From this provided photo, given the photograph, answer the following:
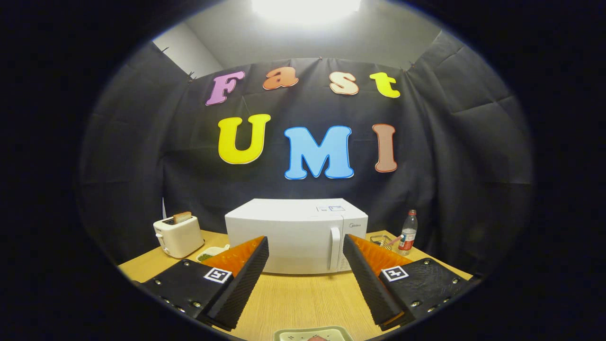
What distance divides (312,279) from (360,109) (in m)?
0.945

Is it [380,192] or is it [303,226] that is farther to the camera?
[380,192]

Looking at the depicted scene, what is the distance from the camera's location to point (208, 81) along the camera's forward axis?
2.527ft

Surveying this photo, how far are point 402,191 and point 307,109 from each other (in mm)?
731

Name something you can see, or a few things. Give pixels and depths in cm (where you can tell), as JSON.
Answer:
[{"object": "plastic bottle", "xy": [408, 232], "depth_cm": 44.7}, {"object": "small white dish", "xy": [211, 253]}, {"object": "vertical handle", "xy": [335, 248], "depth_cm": 38.2}, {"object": "pale green plate", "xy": [312, 334]}, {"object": "white microwave", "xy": [296, 234], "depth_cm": 38.5}, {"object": "wooden table", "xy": [303, 298]}]

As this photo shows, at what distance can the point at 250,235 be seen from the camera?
38.0cm

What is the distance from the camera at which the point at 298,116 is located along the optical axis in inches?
30.71

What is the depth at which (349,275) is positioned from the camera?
39.2cm

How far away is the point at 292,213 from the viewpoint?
0.433 metres

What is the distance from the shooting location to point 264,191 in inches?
30.38

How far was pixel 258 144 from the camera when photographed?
0.776 m

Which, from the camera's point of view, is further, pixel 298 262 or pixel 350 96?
pixel 350 96

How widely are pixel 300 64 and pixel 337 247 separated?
1.194 meters

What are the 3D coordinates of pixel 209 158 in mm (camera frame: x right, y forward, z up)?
(-552, 750, 119)

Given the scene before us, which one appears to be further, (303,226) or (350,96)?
(350,96)

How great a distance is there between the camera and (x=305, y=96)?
2.566ft

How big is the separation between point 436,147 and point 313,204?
2.684ft

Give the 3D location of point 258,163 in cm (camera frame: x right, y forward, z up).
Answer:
(-25.3, 77.5, 8.1)
